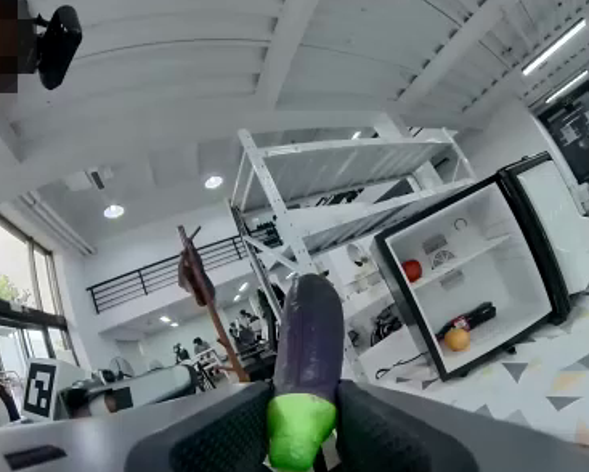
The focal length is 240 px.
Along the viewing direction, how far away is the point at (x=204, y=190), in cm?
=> 593.8
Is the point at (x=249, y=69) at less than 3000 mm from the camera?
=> yes
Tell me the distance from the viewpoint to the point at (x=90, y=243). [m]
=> 5.653
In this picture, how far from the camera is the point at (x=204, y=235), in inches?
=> 247.3
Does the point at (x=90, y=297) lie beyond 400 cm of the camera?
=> yes
